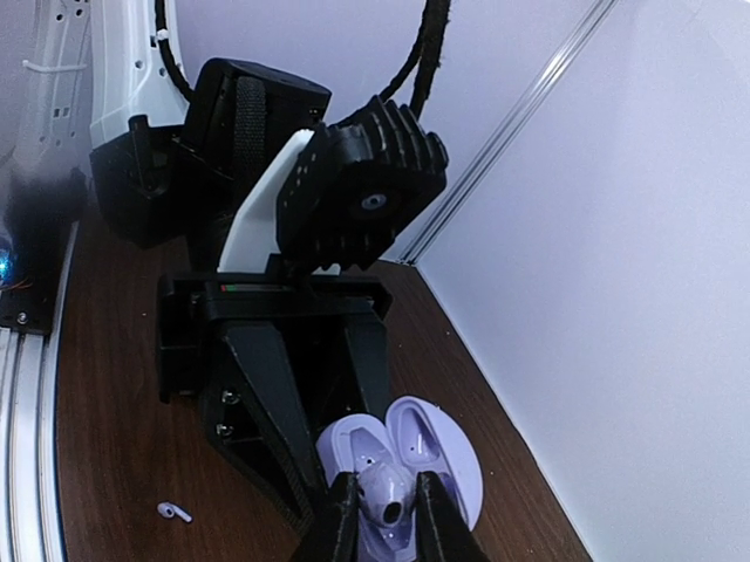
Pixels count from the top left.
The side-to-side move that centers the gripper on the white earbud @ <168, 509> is 7.6 inches to the left.
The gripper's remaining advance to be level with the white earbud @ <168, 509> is 4.3 inches.
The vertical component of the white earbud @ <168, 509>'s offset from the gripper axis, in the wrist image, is 8.5 inches down.
